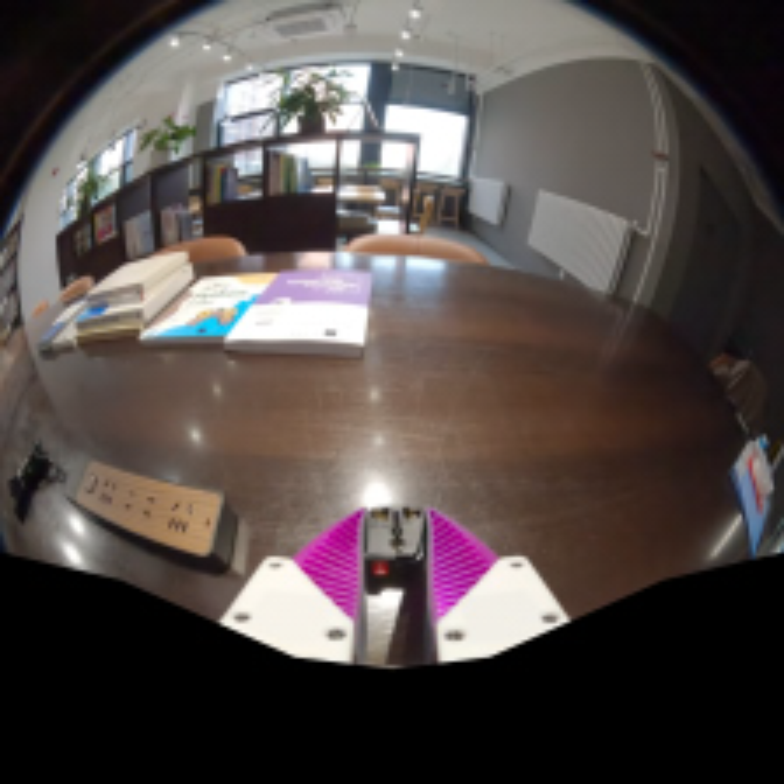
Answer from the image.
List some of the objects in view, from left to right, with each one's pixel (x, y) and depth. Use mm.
1. brown chair: [204, 250], 744 mm
2. purple and white book: [316, 313], 431 mm
3. brown chair: [442, 250], 799 mm
4. white radiator: [488, 197], 3908 mm
5. white radiator: [589, 243], 1998 mm

